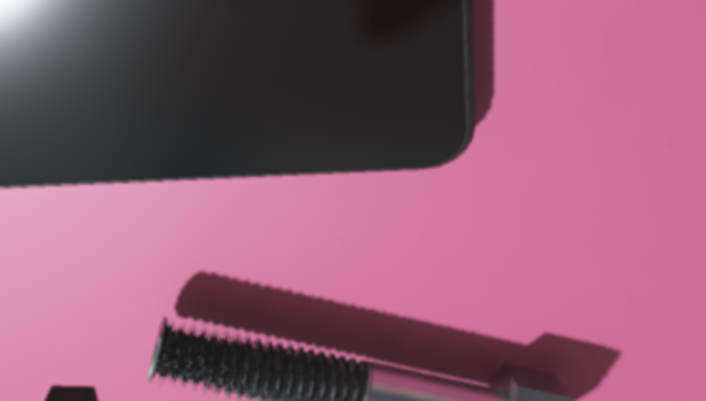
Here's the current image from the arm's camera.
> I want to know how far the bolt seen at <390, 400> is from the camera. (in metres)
0.217 meters.
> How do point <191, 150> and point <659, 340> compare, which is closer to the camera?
Point <191, 150>.
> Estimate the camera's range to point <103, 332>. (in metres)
0.233 meters.
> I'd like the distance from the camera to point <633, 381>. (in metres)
0.236 meters.
